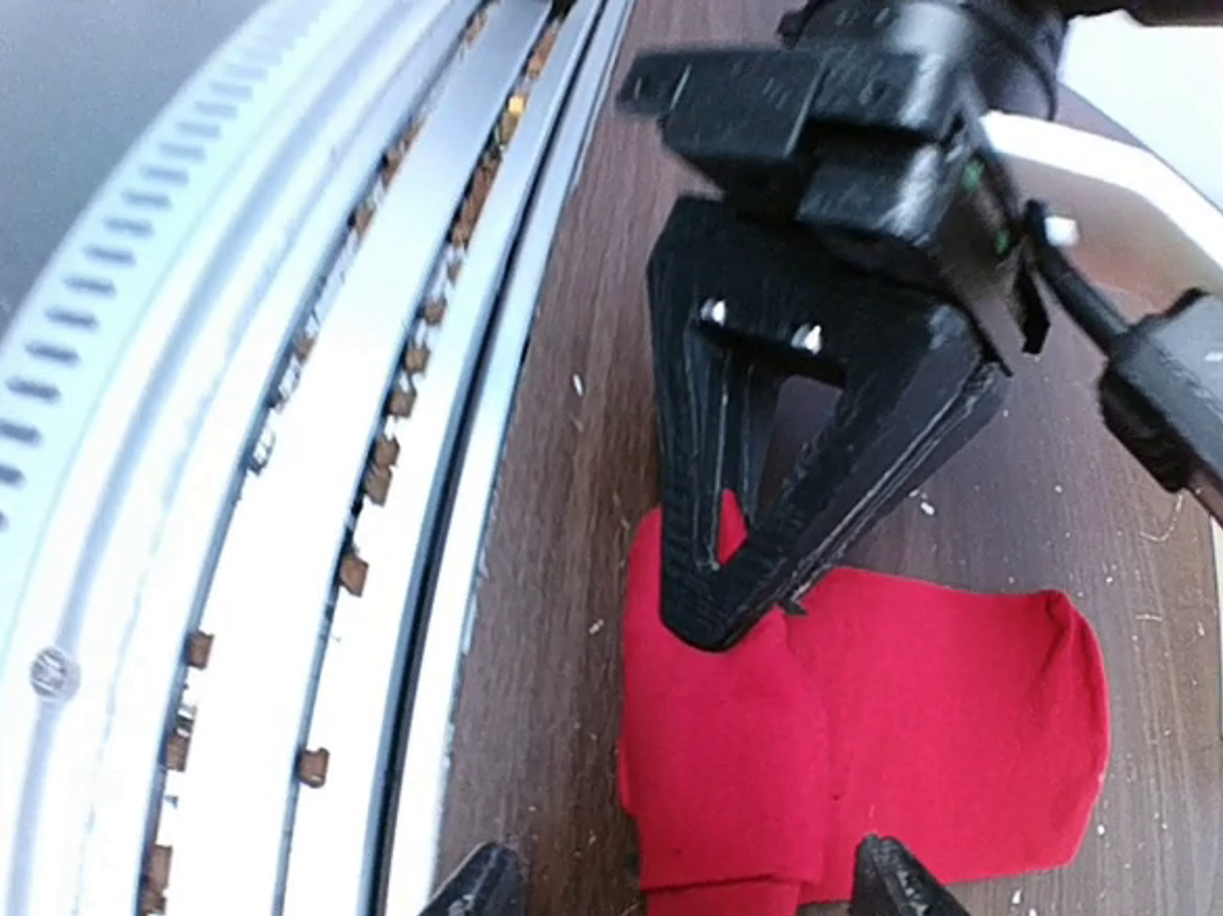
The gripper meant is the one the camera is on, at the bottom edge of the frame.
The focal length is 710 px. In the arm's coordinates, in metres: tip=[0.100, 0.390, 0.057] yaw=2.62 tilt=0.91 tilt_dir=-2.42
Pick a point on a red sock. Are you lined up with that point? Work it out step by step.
Red sock: pixel (927, 716)
Going straight down, the gripper lands at: (594, 857)
Gap right in the picture ~ 0.084 m
Gap up in the picture ~ 0.031 m
Picture right, in the arm's axes = (cos(yaw), sin(yaw)) = (cos(2.62), sin(2.62)) = (-0.867, 0.498)
Picture up, in the arm's axes = (-sin(yaw), cos(yaw)) = (-0.498, -0.867)
Move = gap right * picture right + gap up * picture up = 0.084 * (-0.867, 0.498) + 0.031 * (-0.498, -0.867) = (-0.088, 0.015) m
Target = tip + move = (0.100, 0.390) + (-0.088, 0.015) = (0.012, 0.405) m
Length of the move = sqrt((-0.088)**2 + 0.015**2) = 0.089 m
Lined up (within 0.02 m)? 0.089 >= 0.02, so no
